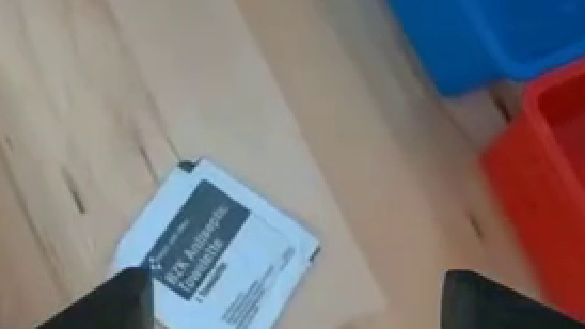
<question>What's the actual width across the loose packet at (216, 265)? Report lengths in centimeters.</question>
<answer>5.7 cm</answer>
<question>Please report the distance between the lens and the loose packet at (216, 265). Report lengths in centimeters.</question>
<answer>23.0 cm</answer>
